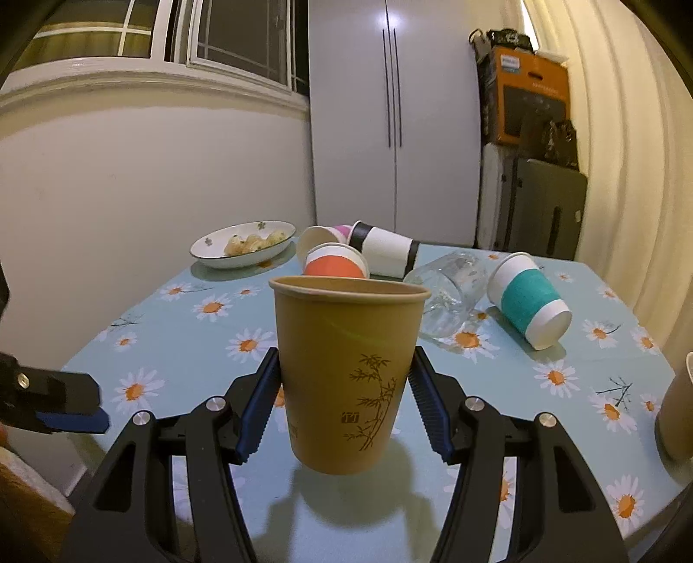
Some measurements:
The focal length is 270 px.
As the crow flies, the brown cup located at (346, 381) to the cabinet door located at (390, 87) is 163.6 centimeters.
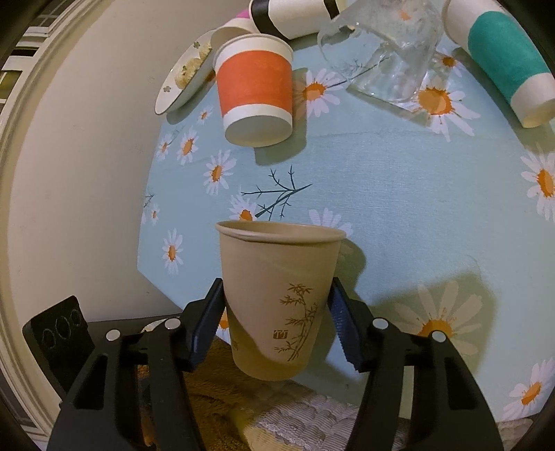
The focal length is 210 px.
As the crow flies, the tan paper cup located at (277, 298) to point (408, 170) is 11.0 centimeters.
